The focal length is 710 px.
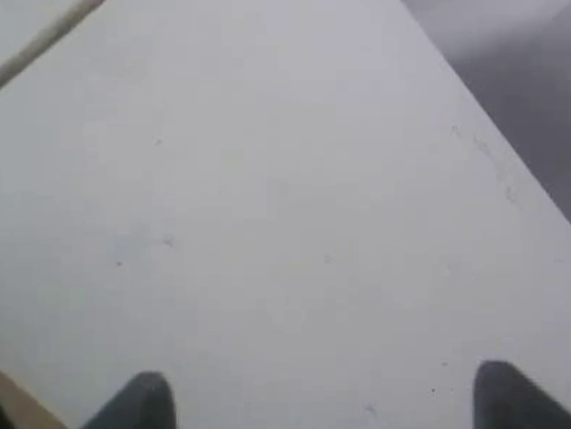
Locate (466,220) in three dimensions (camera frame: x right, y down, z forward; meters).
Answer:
(0.144, 0.005, 0.558)

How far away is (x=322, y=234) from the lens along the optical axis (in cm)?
50.1

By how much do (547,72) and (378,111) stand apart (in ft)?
0.572

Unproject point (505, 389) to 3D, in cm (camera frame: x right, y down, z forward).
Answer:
(3.2, 2.6, 10.2)

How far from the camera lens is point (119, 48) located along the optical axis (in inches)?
19.42

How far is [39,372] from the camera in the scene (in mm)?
400

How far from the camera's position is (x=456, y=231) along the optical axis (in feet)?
1.803

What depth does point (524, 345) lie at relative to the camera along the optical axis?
534 mm

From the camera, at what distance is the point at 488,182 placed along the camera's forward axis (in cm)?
58.2

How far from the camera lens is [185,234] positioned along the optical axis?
46.2 centimetres

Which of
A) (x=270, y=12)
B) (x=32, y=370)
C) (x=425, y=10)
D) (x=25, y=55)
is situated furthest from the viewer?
(x=425, y=10)

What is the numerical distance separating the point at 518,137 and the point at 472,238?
0.569ft

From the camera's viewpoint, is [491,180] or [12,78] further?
[491,180]

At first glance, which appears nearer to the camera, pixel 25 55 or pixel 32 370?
pixel 32 370

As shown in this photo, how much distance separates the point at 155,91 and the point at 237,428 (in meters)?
0.231

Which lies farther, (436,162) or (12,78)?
(436,162)

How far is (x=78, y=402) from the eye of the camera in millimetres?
402

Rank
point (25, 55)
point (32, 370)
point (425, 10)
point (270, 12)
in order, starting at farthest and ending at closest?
point (425, 10)
point (270, 12)
point (25, 55)
point (32, 370)

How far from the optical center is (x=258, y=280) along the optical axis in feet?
1.543

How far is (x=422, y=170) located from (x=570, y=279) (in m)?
0.156

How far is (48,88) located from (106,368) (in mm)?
183

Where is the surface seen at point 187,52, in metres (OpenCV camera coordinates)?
(-0.070, -0.116, 0.513)

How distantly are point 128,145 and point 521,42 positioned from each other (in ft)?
1.209
